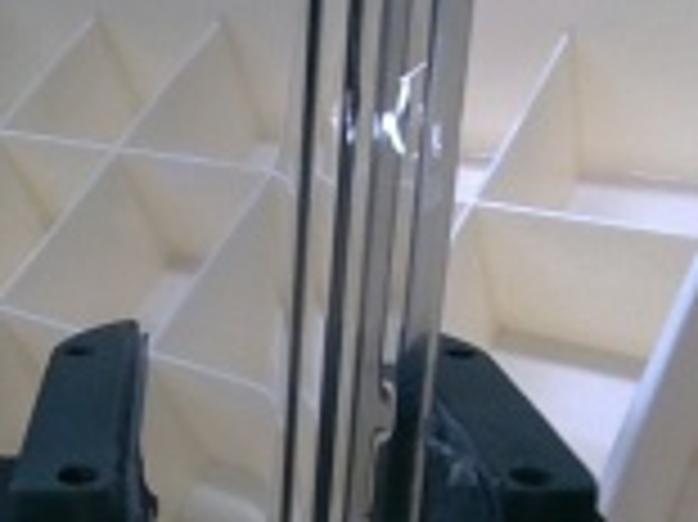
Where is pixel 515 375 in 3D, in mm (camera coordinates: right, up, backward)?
(42, -30, -261)

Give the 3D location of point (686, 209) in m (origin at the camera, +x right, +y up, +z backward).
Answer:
(0.088, 0.013, -0.284)

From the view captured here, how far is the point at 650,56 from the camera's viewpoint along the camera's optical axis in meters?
0.26

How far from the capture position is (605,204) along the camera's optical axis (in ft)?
0.95

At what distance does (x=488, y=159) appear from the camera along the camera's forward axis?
30.6cm

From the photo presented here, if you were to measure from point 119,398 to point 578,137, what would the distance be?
22.2 centimetres

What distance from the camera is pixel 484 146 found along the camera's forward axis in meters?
0.30

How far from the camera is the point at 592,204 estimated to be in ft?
0.95

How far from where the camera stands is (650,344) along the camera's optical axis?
0.25 meters

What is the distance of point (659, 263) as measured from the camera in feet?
0.74

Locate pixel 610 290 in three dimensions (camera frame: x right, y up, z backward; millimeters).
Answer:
(58, -7, -239)

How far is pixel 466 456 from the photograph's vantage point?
3.31 inches

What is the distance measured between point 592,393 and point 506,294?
0.03m

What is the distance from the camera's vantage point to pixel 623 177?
0.29m
